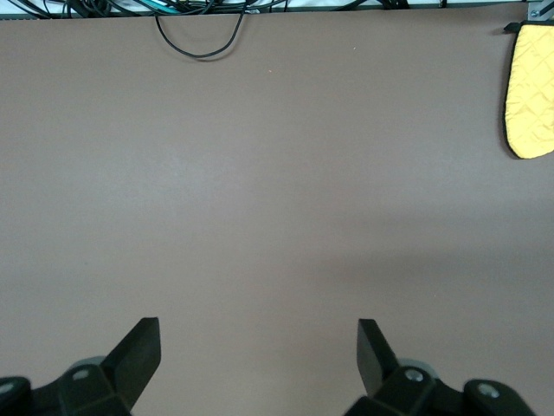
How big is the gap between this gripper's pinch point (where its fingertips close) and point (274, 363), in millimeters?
510

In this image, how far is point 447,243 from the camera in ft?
2.004

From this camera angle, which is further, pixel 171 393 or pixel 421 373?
pixel 171 393

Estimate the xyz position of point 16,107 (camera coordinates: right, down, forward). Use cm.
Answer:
(-48.5, -19.2, 61.2)

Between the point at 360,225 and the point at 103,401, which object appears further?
the point at 360,225

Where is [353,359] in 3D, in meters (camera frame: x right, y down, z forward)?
(0.137, 0.274, 0.621)

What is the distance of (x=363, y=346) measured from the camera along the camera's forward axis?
13.8 centimetres

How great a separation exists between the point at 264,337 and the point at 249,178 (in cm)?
29.6

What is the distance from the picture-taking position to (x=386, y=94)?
60.2cm

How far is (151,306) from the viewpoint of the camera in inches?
24.53

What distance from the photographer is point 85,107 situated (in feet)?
2.002

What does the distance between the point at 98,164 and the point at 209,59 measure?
0.280 meters

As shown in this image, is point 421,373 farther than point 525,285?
No

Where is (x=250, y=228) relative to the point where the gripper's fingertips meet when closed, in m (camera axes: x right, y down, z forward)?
(-0.043, -0.032, 0.449)

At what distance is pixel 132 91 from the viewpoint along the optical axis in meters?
0.608

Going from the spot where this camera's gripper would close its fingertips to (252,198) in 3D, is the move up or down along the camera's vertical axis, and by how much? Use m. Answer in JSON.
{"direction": "up", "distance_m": 0.087}

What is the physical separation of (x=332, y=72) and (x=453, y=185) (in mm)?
299

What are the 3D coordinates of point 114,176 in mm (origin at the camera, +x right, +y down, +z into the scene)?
(-304, -65, 614)

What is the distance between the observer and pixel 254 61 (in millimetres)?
603

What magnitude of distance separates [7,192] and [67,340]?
0.297 m

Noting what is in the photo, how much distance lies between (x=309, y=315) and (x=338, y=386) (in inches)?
5.74

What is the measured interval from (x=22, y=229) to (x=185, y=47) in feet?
1.484

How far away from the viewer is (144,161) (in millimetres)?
613

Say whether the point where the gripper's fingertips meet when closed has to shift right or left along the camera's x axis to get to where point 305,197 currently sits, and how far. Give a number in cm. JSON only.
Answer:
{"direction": "right", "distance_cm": 5.6}

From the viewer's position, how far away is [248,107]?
1.989 feet
